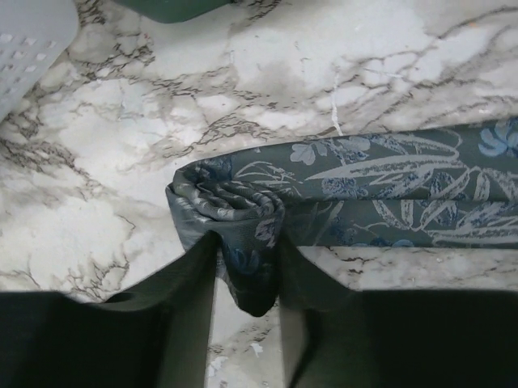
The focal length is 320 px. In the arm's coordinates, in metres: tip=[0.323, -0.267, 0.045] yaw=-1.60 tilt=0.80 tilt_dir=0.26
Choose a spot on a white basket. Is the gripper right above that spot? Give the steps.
White basket: at (38, 28)
Going straight down, the gripper lands at: (247, 237)
Error right in the image ≈ -0.132 m
Error up in the image ≈ 0.114 m
Image right, in the arm's axes = (cos(yaw), sin(yaw)) = (cos(-1.60), sin(-1.60)) = (-0.029, -1.000)
Image up, in the arm's axes = (-sin(yaw), cos(yaw)) = (1.000, -0.029)
Move = error right × image right + error up × image up = -0.132 × (-0.029, -1.000) + 0.114 × (1.000, -0.029) = (0.118, 0.129) m
Goal = tip + move = (0.323, -0.267) + (0.118, 0.129) = (0.441, -0.138) m
Length of the move = √(0.118² + 0.129²) = 0.175 m
Lined up (within 0.02 m)? 0.175 ≥ 0.02, so no
